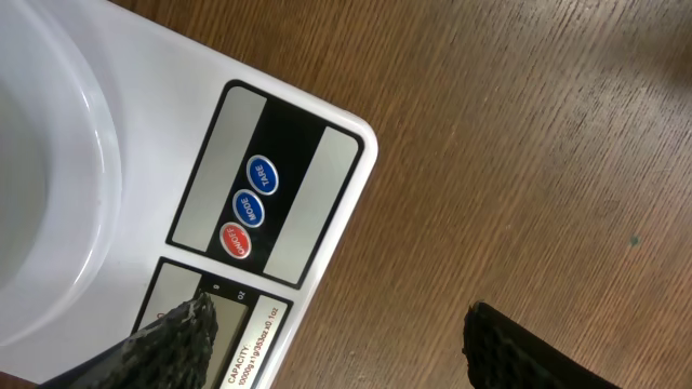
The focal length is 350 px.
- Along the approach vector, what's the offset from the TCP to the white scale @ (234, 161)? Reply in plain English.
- The forward distance from the fingertips along the gripper's pointing direction to the white scale is 53 millimeters.
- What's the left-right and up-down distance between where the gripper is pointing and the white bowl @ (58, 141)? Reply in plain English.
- To point right at the white bowl, I need to shift 91 millimeters left and 39 millimeters up.
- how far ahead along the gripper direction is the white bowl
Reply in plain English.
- Along the gripper's pointing direction, the white bowl lies ahead of the fingertips by 36 millimeters.
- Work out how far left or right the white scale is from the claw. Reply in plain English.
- The off-center distance of the white scale from the gripper centerline is 42 millimeters left.
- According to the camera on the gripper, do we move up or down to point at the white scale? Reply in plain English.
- In the camera picture, the jaws need to travel toward the white scale by going up.
